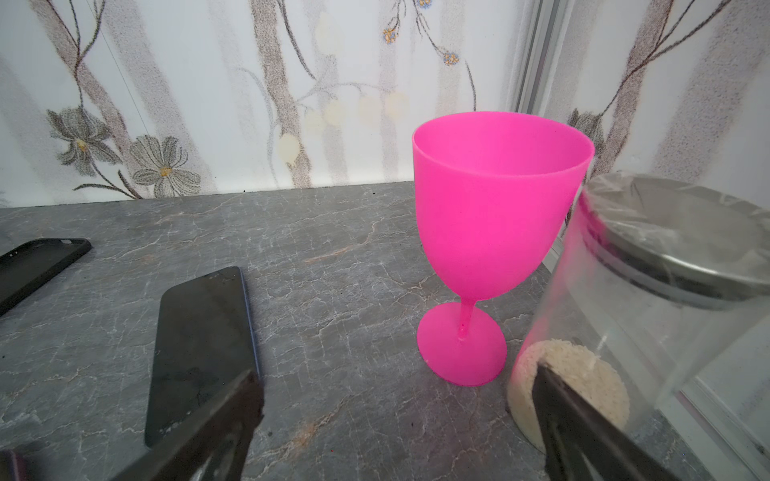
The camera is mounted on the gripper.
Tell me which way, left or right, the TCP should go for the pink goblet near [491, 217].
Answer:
right
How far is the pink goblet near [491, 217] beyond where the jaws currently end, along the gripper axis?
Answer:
about 4.4 cm
